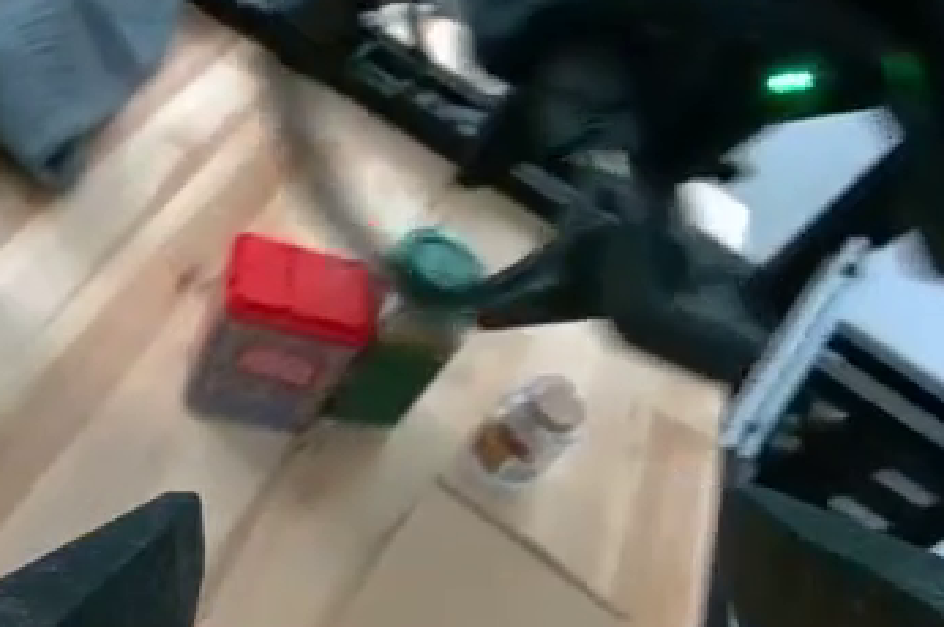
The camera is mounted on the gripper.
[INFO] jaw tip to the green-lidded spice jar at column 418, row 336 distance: 28.2 cm
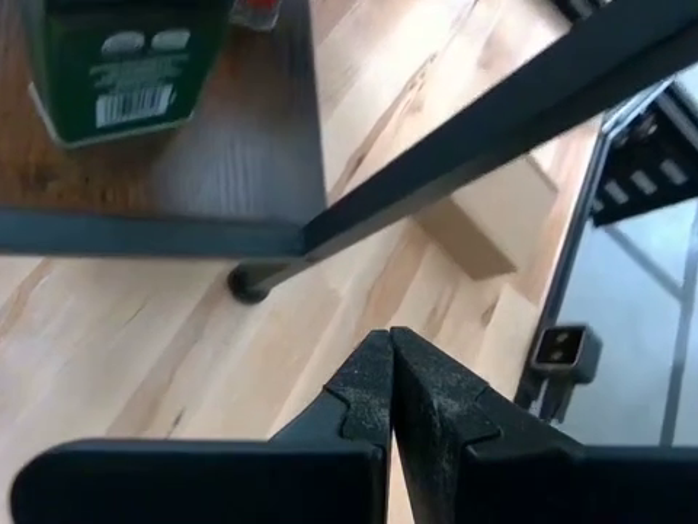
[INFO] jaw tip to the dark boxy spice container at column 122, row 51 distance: 12.9 cm
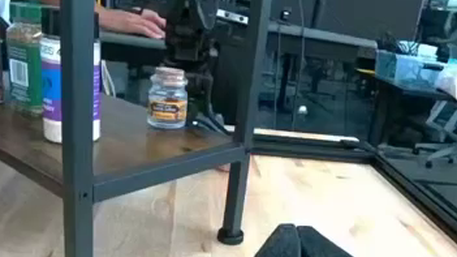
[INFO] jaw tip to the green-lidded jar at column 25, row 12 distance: 44.0 cm
